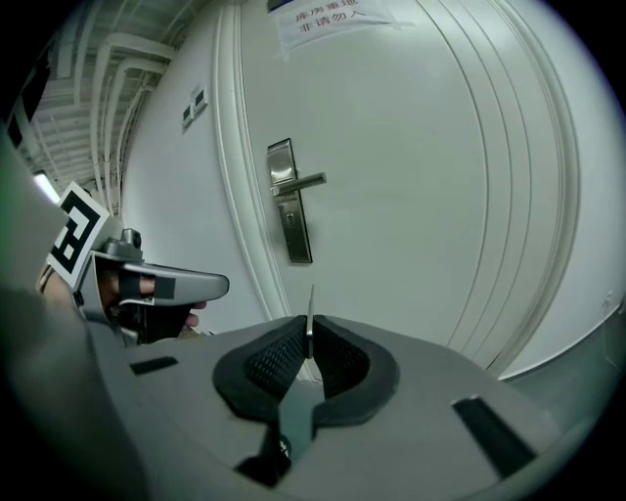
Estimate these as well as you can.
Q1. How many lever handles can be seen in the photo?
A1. One

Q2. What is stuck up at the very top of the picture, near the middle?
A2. A paper sign with Chinese writing

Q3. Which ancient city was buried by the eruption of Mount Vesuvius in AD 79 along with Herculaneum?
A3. The city of Pompeii was buried along with Herculaneum.

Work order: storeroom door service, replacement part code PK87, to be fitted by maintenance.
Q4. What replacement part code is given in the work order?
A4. PK87

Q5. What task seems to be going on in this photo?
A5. A gripper holding what looks like a key is being brought toward a door to unlock it.

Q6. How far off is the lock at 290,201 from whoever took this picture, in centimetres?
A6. 36.1

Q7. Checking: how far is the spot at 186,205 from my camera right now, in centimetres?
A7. 58.0

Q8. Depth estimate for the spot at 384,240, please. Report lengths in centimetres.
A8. 31.9

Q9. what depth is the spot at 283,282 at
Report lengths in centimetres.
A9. 48.5

